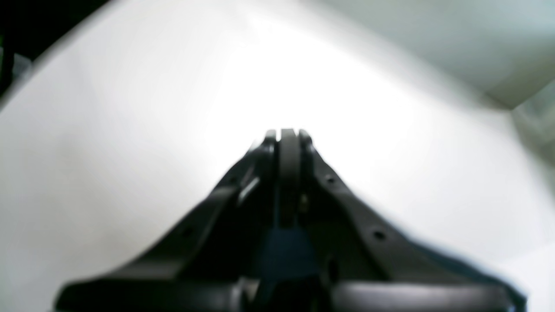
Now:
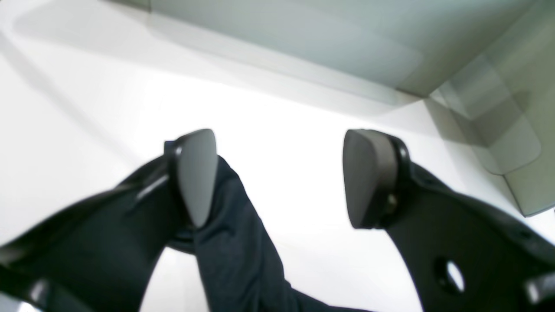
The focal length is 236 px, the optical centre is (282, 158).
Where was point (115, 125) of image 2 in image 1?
[274, 62]
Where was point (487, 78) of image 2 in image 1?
out of view
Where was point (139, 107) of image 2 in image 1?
[287, 55]
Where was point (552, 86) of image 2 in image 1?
out of view
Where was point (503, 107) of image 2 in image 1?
out of view
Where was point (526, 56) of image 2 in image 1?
out of view
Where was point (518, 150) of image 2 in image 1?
out of view
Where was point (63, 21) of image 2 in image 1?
out of view
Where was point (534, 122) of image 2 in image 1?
out of view
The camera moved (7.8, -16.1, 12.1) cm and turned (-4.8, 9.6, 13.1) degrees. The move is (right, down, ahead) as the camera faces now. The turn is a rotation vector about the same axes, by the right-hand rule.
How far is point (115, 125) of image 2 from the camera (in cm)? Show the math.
In image 1: (274, 62)
Lens distortion: small
Corrected for the turn = (274, 62) rotated by (4.8, -9.6, -13.1) degrees = (207, 44)
Parallax in x = 207 - 115 = 92 px
Pixels from centre = 207 - 282 = -75 px
Depth = (focal length * move right - pixels from centre * move ahead) / parallax = (236 * 7.8 - (-75) * 12.1) / 92 = (1840.8 - (-907.5)) / 92 = 2748.3 / 92 = 29.9 cm
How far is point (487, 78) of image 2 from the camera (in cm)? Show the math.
In image 1: out of view, so can't triangulate
Depth: about 60.7 cm
